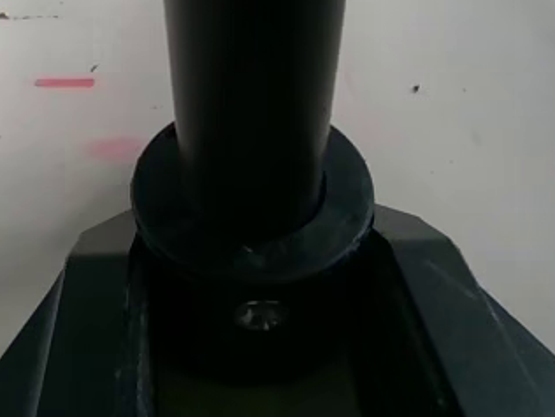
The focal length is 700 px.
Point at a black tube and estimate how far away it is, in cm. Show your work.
Location: (260, 67)
Opposite edges: (170, 40), (338, 45)
Apparent size = √((338 - 170)² + (45 - 40)²) = 168 px
Real size ≈ 1.5 cm
Distance = focal length · real size / apparent size = 700 · 1.5 / 168 = 6.2 cm
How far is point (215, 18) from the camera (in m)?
0.058
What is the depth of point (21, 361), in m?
0.066
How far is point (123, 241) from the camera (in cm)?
7.9
